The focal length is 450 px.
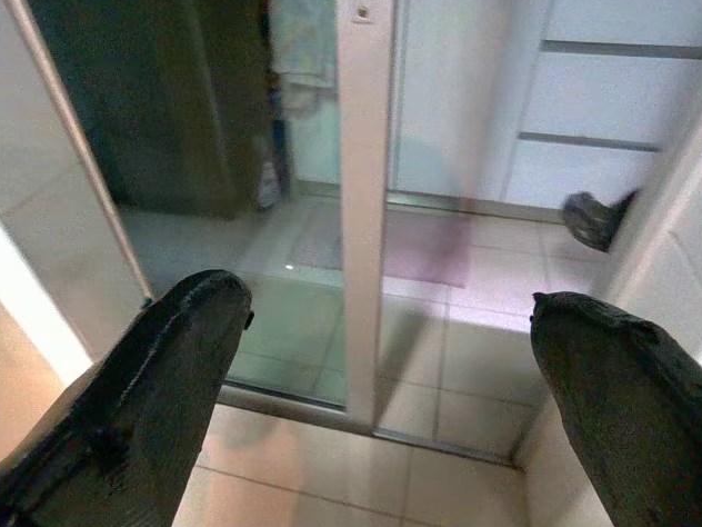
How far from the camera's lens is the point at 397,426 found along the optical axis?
0.909 m

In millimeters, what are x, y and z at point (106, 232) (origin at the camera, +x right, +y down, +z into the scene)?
(-359, -45, 663)

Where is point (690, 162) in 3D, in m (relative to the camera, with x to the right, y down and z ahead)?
(0.302, -0.089, 0.398)

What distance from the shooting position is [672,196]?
0.420m

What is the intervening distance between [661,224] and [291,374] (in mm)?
665

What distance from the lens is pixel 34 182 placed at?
53.7cm

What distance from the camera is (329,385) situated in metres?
0.877

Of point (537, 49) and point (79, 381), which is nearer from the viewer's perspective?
point (79, 381)

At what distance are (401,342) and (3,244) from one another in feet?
2.496

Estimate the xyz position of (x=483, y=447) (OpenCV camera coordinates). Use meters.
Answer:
(0.257, 0.356, 0.876)

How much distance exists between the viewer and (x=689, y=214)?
0.402 meters

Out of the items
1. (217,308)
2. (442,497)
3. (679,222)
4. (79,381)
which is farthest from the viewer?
(442,497)

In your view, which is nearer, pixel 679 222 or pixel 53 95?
pixel 679 222

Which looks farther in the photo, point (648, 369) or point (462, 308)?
point (462, 308)

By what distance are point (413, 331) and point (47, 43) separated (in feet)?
2.769

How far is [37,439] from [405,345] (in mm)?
1007

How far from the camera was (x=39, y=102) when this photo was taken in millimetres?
523

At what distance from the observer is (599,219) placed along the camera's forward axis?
2.622 ft

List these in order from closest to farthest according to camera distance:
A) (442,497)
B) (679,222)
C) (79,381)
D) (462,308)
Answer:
(79,381) < (679,222) < (442,497) < (462,308)

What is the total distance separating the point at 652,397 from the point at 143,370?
0.074 meters

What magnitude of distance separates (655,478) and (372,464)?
2.783ft

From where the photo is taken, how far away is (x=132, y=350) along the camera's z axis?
0.220ft

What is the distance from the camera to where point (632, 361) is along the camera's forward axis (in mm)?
71
